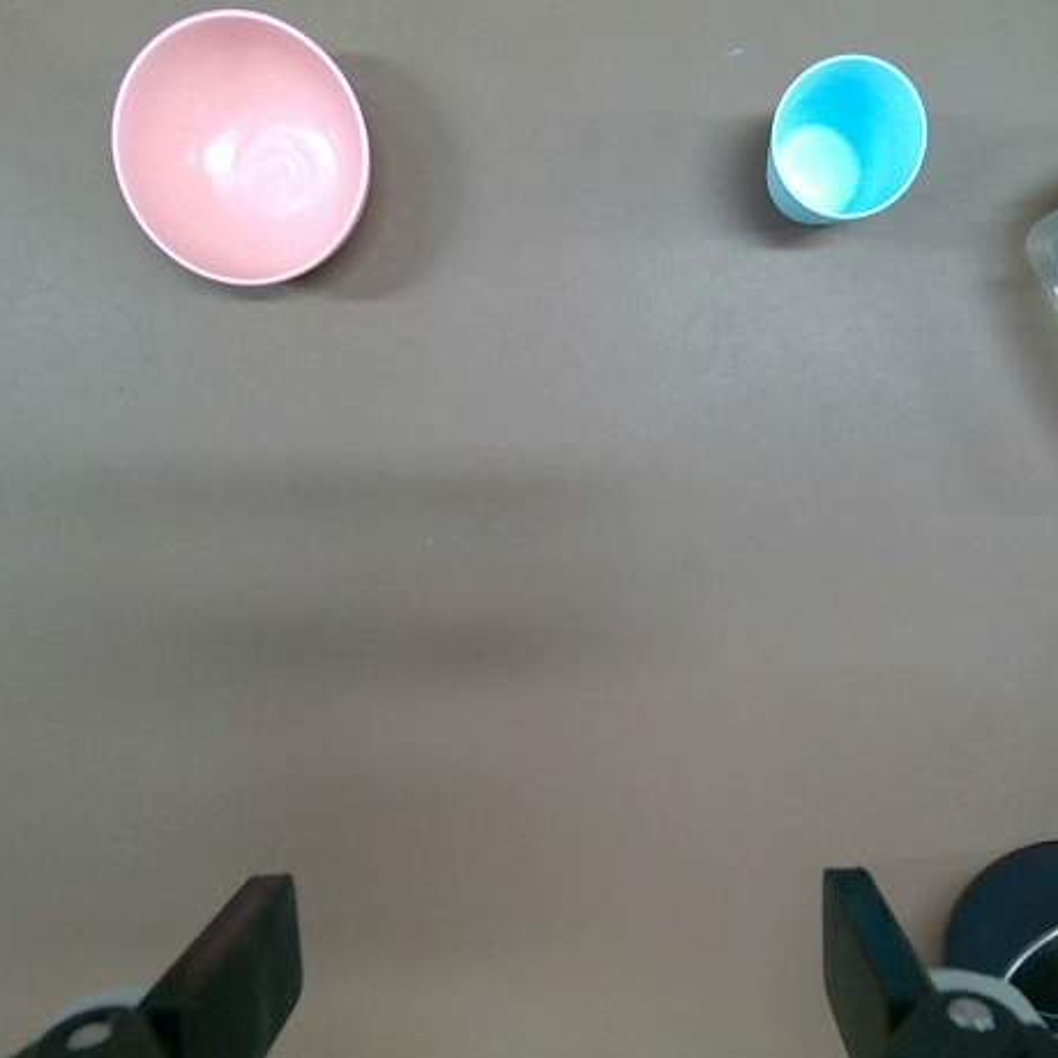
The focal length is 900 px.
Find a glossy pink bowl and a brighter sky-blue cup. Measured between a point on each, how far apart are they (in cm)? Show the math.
Glossy pink bowl: pixel (240, 155), depth ≈ 50.1 cm
Brighter sky-blue cup: pixel (851, 137), depth ≈ 50.2 cm
Offset in the image plane ≈ 34.6 cm
Depth offset = 50.2 − 50.1 = 0.1 cm
Straight-line distance = √(offset in the image plane² + depth offset²) = √(34.6² + 0.1²) = 34.6 cm
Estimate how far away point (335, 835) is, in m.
0.595
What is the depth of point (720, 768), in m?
0.585
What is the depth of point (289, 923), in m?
0.147
